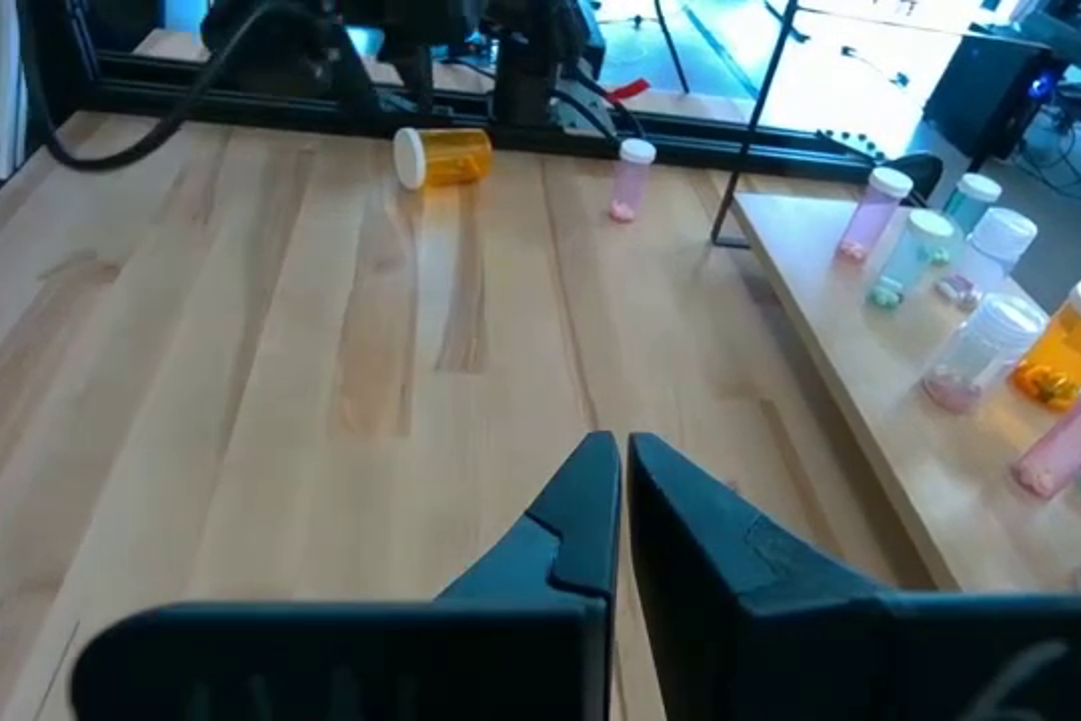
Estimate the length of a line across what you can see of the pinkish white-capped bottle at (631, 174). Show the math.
True span ≈ 6.4 cm
Opposite edges: (620, 221), (640, 141)
Apparent span = √((640 - 620)² + (221 - 141)²) = 82 px
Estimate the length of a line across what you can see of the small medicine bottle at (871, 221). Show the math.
True span ≈ 6.3 cm
Opposite edges: (853, 258), (897, 170)
Apparent span = √((897 - 853)² + (258 - 170)²) = 98 px
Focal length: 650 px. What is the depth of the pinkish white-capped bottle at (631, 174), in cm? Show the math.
Distance from the camera = focal length · true span / apparent span = 650 · 6.4 / 82 = 50.7 cm
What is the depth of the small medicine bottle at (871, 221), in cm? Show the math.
Distance from the camera = focal length · true span / apparent span = 650 · 6.3 / 98 = 41.8 cm
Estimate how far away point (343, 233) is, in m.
0.458
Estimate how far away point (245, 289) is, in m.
0.400
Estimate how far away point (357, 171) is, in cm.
52.1
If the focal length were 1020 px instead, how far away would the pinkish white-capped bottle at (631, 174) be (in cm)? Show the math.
Distance from the camera = focal length · true span / apparent span = 1020 · 6.4 / 82 = 79.6 cm
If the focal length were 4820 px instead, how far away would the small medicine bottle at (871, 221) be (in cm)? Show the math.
Distance from the camera = focal length · true span / apparent span = 4820 · 6.3 / 98 = 309.9 cm
